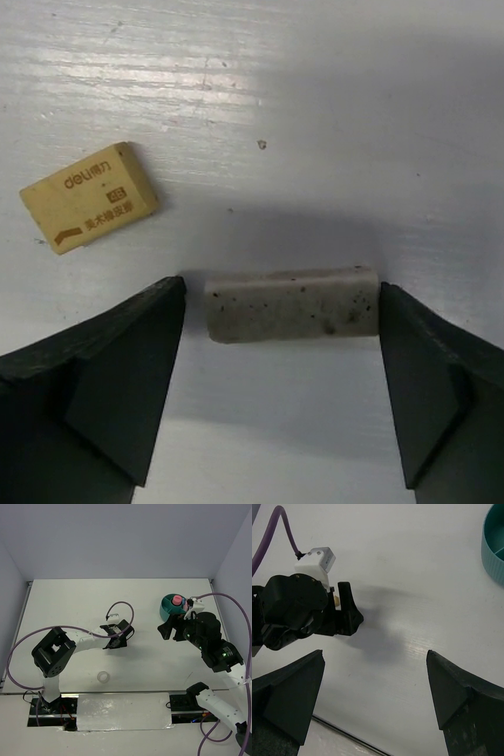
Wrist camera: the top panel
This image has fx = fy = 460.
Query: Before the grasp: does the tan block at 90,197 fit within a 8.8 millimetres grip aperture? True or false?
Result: false
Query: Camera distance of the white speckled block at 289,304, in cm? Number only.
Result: 15
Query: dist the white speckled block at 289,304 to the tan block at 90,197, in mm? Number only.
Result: 67
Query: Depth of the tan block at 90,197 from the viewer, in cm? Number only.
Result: 13
